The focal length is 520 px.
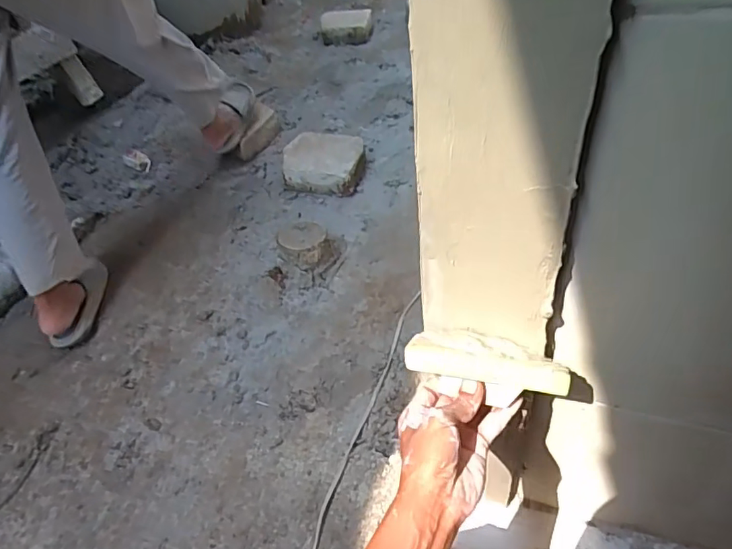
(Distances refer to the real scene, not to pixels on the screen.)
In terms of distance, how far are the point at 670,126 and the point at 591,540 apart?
2.097 feet

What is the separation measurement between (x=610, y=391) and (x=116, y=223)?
1356mm

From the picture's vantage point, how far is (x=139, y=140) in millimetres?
1724

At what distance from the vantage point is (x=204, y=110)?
140.3 centimetres

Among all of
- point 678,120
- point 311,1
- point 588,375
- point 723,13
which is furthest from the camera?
point 311,1

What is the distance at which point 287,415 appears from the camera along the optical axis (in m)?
1.026

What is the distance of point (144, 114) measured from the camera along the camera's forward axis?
1.786m

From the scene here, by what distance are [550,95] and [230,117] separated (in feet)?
4.403

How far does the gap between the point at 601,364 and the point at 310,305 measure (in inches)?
30.27

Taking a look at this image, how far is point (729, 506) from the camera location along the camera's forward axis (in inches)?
24.13

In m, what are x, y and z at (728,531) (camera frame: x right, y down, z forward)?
(0.452, 0.320, 0.646)

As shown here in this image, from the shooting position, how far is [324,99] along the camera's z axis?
5.955ft

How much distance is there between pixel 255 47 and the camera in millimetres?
2173

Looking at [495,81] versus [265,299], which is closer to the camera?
[495,81]

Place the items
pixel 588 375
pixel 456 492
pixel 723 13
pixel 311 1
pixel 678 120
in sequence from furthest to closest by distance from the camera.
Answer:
pixel 311 1
pixel 588 375
pixel 456 492
pixel 678 120
pixel 723 13

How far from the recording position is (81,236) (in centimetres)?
139.4

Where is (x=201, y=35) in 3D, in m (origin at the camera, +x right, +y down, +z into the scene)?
(-0.665, -0.964, 2.097)

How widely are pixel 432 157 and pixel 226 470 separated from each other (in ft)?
2.592

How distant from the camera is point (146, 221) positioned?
1.476 metres

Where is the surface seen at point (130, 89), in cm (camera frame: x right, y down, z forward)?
(-83.4, -65.5, 183.9)

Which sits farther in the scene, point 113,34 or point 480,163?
point 113,34

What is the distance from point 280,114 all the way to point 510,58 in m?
1.567

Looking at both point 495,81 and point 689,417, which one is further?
point 689,417
